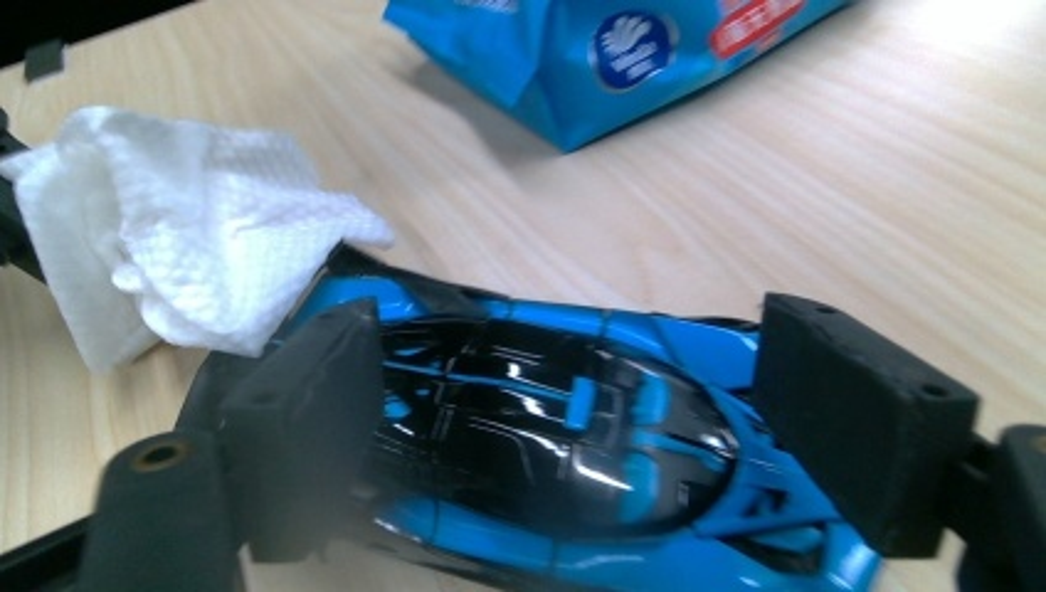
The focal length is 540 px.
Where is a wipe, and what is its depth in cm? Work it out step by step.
Location: (186, 228)
Edges: (50, 289), (310, 164)
Size in pixels = √((310 - 50)² + (289 - 164)²) = 288 px
Physical size ≈ 7.3 cm
Depth = focal length × physical size / size in pixels = 540 × 7.3 / 288 = 13.7 cm
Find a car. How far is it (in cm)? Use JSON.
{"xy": [576, 464], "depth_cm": 10.3}
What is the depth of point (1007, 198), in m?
0.17
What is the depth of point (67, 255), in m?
0.14
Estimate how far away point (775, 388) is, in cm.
9.1
